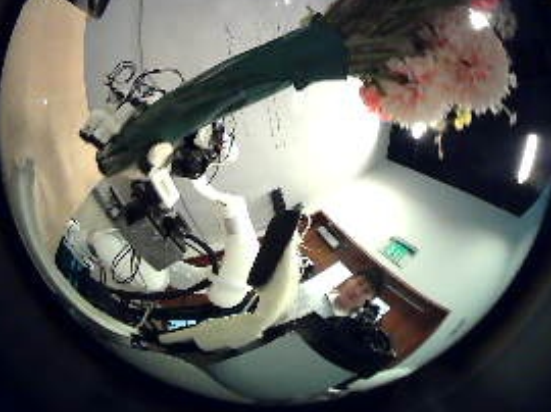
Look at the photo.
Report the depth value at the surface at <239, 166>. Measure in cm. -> 124.2 centimeters
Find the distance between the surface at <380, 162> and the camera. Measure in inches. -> 83.5 inches
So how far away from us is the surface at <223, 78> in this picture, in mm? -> 67 millimeters
